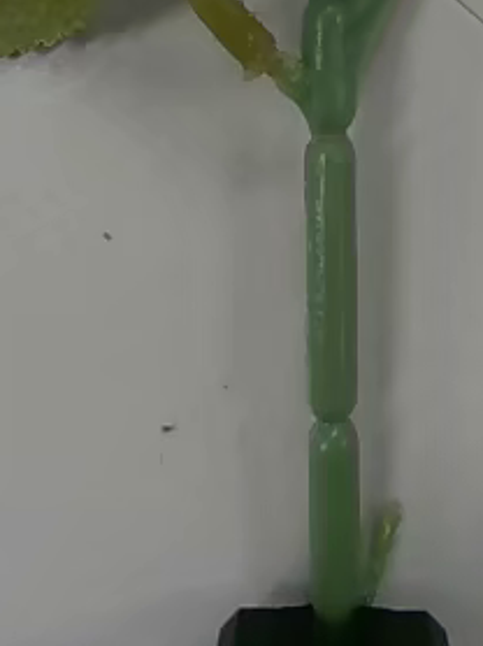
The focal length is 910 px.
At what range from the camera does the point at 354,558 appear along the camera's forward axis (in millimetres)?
104

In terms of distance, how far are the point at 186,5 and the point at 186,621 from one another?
71 mm

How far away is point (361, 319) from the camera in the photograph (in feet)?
0.336

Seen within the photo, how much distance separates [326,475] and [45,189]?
0.044 meters

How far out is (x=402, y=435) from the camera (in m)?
0.105

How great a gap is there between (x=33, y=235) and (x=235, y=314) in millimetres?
24

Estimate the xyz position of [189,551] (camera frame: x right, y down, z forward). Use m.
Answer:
(-0.006, 0.026, 0.111)

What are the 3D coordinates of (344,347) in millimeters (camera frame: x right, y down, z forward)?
(11, 2, 98)

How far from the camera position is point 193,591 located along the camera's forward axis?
11.2 cm

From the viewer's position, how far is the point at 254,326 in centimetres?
10.4

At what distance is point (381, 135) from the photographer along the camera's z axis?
9.8cm

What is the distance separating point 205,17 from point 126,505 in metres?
0.056

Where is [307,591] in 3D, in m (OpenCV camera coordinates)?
(0.008, 0.031, 0.110)

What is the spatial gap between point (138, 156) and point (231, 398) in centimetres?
2.9

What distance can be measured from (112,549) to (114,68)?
0.055 metres

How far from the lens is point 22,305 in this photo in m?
0.107

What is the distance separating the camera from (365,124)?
98 millimetres

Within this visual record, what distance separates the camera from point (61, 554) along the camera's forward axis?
0.371 ft
